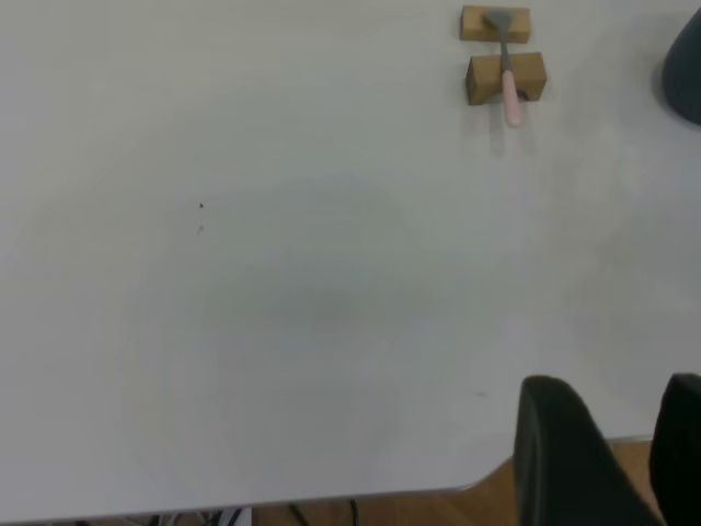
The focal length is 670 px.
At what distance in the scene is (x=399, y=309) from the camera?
510 mm

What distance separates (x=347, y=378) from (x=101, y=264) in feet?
0.70

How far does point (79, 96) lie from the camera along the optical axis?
59.9 cm

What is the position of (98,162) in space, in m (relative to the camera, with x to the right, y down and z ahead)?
(-0.218, -0.091, 0.568)

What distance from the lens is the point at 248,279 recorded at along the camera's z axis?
521mm

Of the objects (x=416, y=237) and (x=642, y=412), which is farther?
(x=416, y=237)

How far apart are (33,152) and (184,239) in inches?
6.29

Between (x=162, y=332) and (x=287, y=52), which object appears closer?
(x=162, y=332)

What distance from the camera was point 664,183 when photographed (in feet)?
1.83

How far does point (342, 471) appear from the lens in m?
0.46

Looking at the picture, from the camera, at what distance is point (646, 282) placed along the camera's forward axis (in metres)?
0.52

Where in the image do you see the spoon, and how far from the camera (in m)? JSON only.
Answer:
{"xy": [509, 89], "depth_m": 0.557}

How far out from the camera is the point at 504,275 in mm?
521

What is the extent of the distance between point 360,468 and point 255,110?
321mm

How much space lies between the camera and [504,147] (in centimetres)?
57.4

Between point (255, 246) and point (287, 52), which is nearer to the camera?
point (255, 246)

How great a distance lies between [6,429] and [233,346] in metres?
0.16

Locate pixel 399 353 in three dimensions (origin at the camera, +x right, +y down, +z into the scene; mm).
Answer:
(30, 61, 494)
